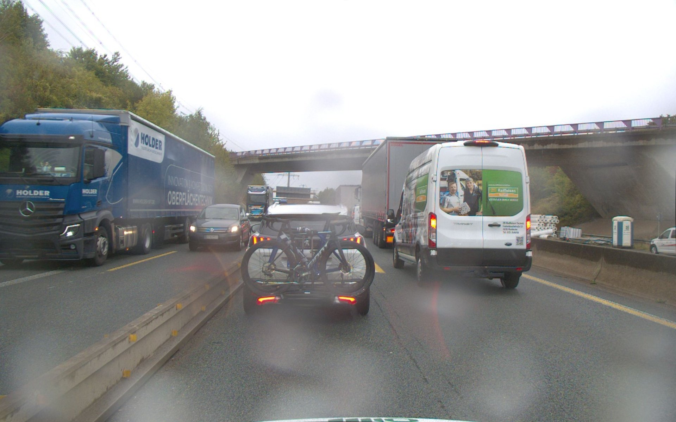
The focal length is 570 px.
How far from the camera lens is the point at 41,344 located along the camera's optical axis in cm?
630

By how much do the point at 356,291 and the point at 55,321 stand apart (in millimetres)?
4059

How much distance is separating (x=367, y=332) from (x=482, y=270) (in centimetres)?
416

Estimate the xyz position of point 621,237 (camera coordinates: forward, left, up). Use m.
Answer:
(42.88, -21.00, -2.16)

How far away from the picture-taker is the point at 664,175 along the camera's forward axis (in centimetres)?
4771

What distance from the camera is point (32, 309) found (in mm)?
8342

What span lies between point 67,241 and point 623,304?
41.7 feet

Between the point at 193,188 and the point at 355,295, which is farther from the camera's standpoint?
the point at 193,188

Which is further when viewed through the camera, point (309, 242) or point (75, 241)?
point (75, 241)

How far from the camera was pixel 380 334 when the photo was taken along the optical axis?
22.3 feet

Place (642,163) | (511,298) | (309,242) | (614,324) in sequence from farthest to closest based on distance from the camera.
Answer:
1. (642,163)
2. (511,298)
3. (614,324)
4. (309,242)

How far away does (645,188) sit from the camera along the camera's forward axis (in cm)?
5121

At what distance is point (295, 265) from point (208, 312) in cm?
148

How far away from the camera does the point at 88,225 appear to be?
14.2 metres

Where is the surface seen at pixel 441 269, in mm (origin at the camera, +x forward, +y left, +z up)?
(10413, -1800, -1077)

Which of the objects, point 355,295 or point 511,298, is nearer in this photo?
point 355,295

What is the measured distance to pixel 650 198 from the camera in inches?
2018

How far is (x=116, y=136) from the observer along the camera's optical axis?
1552 centimetres

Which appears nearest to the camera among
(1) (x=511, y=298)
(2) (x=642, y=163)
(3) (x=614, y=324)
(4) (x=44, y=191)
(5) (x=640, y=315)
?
(3) (x=614, y=324)

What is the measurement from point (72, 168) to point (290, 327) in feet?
32.9

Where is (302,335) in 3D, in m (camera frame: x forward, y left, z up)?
(6.74, 0.49, -1.45)

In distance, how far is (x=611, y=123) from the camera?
50.0 m

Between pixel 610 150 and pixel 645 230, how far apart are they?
7727 millimetres
